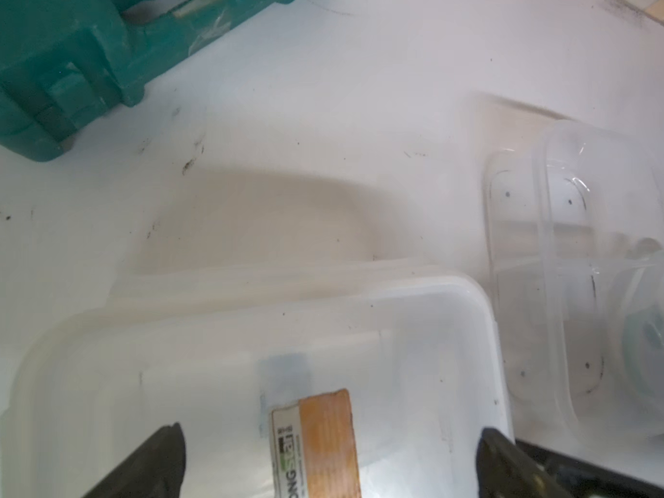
* **measured depth of pixel (20, 106) (centimetres):** 12.6
* **pixel (270, 221) depth estimate (centimetres):** 19.6
* **pixel (0, 255) depth from viewpoint (centimetres):** 14.9
